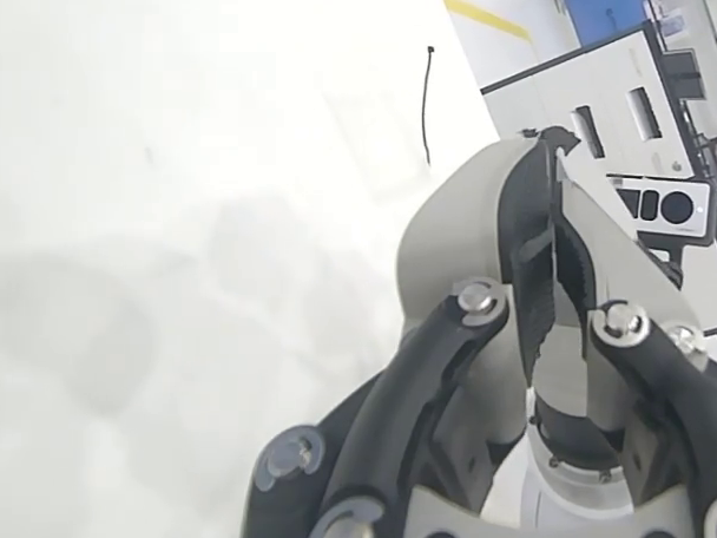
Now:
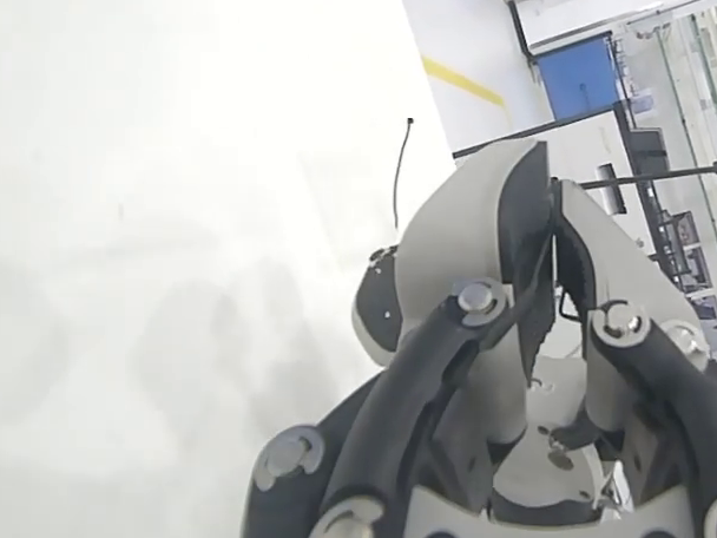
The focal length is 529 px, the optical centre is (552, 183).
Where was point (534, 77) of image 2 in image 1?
[558, 5]
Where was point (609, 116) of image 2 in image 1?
[638, 37]
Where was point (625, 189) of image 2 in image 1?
[659, 113]
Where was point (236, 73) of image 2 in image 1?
[244, 13]
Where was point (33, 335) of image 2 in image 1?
[65, 301]
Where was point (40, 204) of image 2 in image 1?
[52, 165]
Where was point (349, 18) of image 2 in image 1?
out of view
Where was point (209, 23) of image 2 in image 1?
out of view
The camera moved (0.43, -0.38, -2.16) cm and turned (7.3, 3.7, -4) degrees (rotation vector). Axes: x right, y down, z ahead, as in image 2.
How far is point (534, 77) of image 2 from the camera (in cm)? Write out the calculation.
Match in image 1: (558, 5)
Lens distortion: small
Corrected for the turn = (558, 5) rotated by (-7.3, -3.7, 4) degrees = (534, 77)
Parallax in x = 534 - 534 = 0 px, too small to triangulate
Depth by eye: about 475.2 cm
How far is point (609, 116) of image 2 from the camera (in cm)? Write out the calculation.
Match in image 1: (638, 37)
Lens distortion: small
Corrected for the turn = (638, 37) rotated by (-7.3, -3.7, 4) degrees = (609, 113)
Parallax in y = 113 - 116 = -3 px, too small to triangulate
Depth by eye: about 115.6 cm
